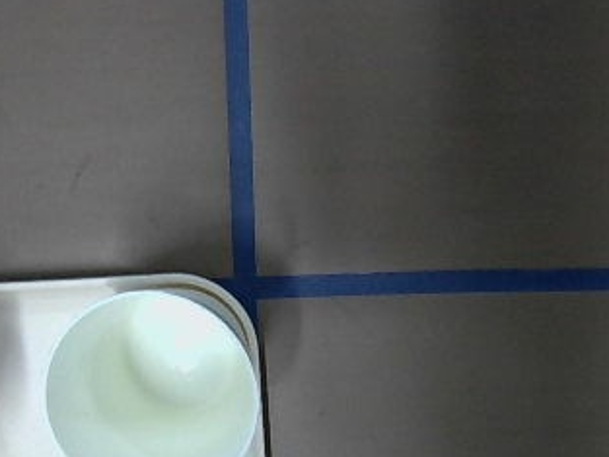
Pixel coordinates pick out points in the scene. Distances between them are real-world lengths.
### Any idea how far point 45,300 is from point 357,69? Answer in a sentence.
The real-world distance between point 45,300 and point 357,69 is approximately 167 millimeters.

### How far off is point 539,345 from whoever took this picture? Answer in a sentence.
The camera depth at point 539,345 is 395 millimeters.

### From this vantage point, how far off is point 102,240? Answer in a sentence.
Point 102,240 lies at roughly 393 millimeters from the camera.

### What is the distance between the camera and point 45,300? Answer in a sentence.
Along the camera's viewing axis, point 45,300 is 394 millimeters out.

### Is point 164,308 less than 700 millimeters out from the lens? Write 1 for yes and 0 for no.
1

### How far does the camera sit from point 357,69? Answer in a sentence.
Along the camera's viewing axis, point 357,69 is 387 millimeters out.

